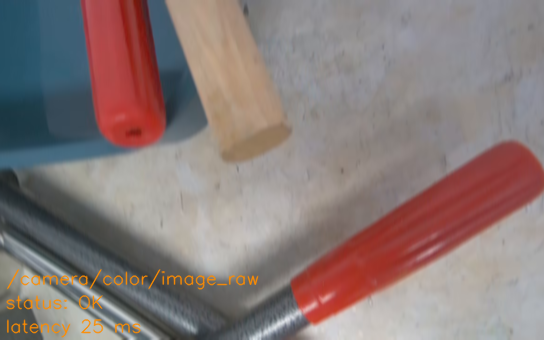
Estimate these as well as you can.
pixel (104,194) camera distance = 0.226 m
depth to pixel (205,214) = 0.209 m
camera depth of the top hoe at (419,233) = 0.129 m
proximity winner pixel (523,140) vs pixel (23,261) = Pixel (523,140)
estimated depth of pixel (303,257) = 0.194 m
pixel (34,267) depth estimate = 0.205 m
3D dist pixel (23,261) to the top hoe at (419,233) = 0.247 m
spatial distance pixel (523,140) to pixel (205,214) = 0.184 m
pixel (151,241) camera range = 0.216 m
